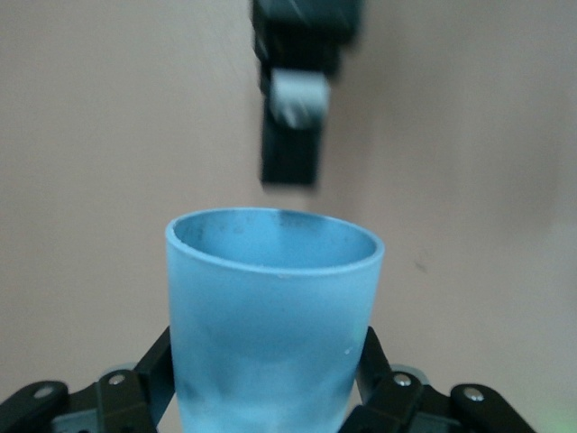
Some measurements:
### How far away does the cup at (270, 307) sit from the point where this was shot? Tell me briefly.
About 95 millimetres from the camera.

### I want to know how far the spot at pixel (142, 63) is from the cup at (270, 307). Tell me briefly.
It comes to 431 millimetres.

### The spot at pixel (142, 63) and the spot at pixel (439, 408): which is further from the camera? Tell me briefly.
The spot at pixel (142, 63) is further away.

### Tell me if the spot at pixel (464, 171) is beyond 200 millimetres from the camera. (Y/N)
Y.

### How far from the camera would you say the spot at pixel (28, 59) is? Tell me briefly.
It's roughly 421 millimetres from the lens.

